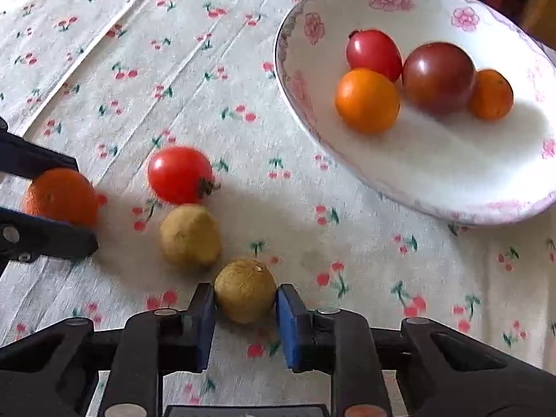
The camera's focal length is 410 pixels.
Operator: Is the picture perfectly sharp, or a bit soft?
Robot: It's a bit soft, with slightly blurry details across the scene.
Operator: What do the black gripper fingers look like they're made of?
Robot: They look like they're made of black plastic, with some metal screws.
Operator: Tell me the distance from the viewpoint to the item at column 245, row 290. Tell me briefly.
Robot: Close to 5.4 in.
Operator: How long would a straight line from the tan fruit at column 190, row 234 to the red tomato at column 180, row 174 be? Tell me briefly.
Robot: ~1.2 in
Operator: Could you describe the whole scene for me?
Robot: Small round tomato-like fruits in red, orange and yellowish tones are on a pale cloth printed with little red cherries and green leaves. Some more sit in a white dish with a pink floral pattern at the upper right. Black gripper parts reach in from the left and the bottom, with one yellowish fruit between the bottom pair of fingers.
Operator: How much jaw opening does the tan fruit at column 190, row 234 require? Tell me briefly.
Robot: Approximately 1.0 in.
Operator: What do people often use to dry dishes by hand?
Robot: A tea towel
